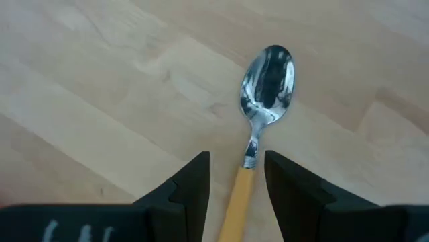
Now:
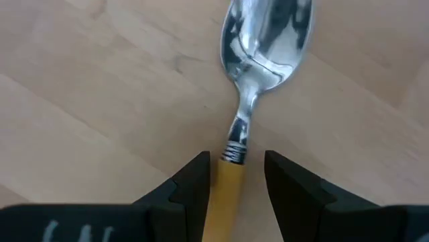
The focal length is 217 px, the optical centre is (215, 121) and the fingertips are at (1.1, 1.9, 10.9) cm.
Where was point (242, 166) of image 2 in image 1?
[254, 171]
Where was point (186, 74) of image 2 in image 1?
[218, 114]
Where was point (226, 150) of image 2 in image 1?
[244, 161]
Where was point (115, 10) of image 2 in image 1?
[176, 77]
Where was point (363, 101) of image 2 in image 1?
[332, 129]
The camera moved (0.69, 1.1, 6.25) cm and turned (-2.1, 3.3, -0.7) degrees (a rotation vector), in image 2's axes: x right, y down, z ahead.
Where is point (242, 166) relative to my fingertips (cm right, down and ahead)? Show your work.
Same point in image 1: (254, 171)
Lens distortion: small
Corrected for the turn = (254, 171) rotated by (2.1, -3.3, 0.7) degrees = (240, 163)
Disparity in y = 163 - 166 = -3 px, too small to triangulate
Depth by eye ≈ 9.5 cm
Right of the camera = (x - centre x) * depth / focal length = (242 - 215) * 9.5 / 217 = 1.2 cm
Down from the camera = (y - centre y) * depth / focal length = (166 - 121) * 9.5 / 217 = 2.0 cm
From the fingertips = (right, down, depth) - fingertips = (1.2, 2.0, 9.5) - (1.1, 1.9, 10.9) = (0.1, 0.1, -1.4) cm
Between the fingers? yes
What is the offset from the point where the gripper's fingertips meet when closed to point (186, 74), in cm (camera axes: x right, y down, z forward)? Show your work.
Same point in image 1: (218, 114)
Lens distortion: small
Corrected for the turn = (218, 114) rotated by (2.1, -3.3, 0.7) degrees = (206, 106)
Disparity in y = 106 - 74 = 32 px
Pixels from centre = 106 - 121 = -15 px
Depth = (focal length * move down - pixels from centre * move ahead) / disparity = (217 * 1.1 - (-15) * 6.25) / 32 = (238.7 - (-93.75)) / 32 = 332.45 / 32 = 10.4 cm
Right of the camera = (x - centre x) * depth / focal length = (186 - 215) * 10.4 / 217 = -1.4 cm
Down from the camera = (y - centre y) * depth / focal length = (74 - 121) * 10.4 / 217 = -2.3 cm
From the fingertips = (right, down, depth) - fingertips = (-1.4, -2.3, 10.4) - (1.1, 1.9, 10.9) = (-2.5, -4.2, -0.5) cm
Between the fingers? no
